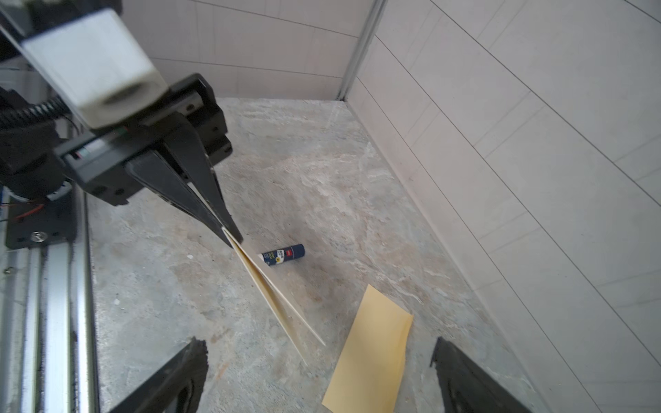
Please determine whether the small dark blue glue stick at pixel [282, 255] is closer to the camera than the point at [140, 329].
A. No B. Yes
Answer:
A
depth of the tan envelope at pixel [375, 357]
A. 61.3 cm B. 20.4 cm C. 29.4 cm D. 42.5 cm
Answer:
D
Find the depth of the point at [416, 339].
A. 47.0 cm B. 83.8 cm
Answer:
A
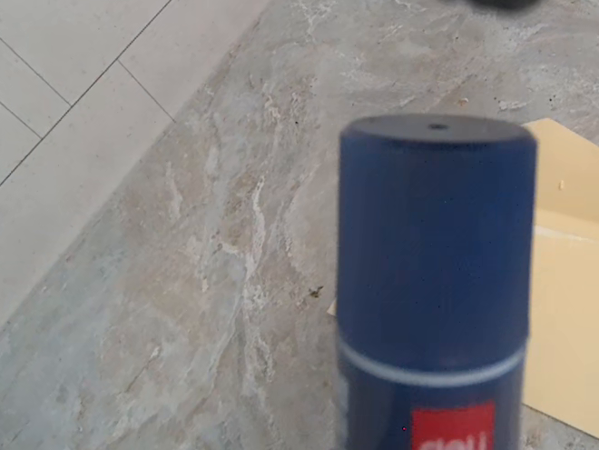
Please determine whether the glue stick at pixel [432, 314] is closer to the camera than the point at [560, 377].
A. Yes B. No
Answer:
A
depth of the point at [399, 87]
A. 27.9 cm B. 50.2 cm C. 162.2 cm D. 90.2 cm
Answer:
B
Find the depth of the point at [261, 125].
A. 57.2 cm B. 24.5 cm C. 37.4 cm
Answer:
A
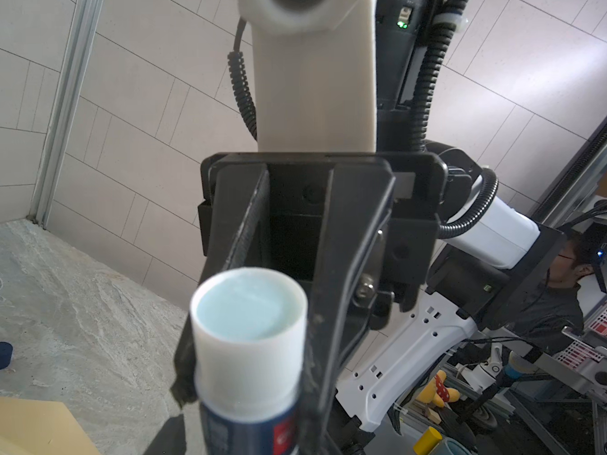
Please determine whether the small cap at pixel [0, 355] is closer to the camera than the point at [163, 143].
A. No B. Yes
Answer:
B
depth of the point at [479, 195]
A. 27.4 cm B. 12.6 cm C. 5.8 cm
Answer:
A
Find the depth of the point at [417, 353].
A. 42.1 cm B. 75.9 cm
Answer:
A
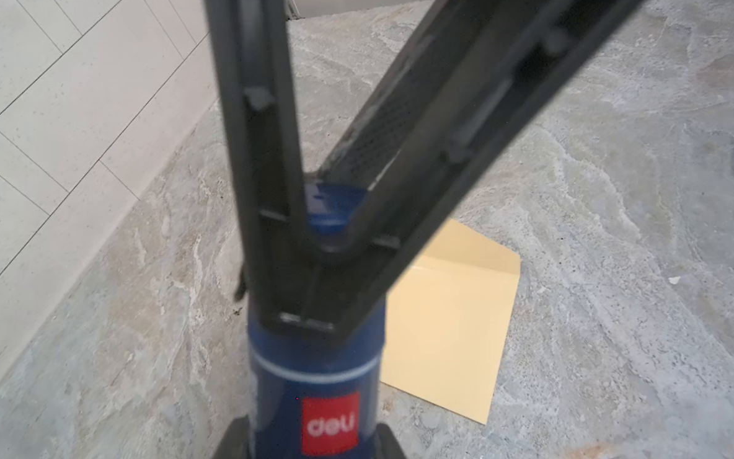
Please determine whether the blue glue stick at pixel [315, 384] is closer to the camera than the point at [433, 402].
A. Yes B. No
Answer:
A
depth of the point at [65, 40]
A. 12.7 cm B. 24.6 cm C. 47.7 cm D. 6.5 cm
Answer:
C
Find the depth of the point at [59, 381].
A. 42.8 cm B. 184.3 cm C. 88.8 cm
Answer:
A
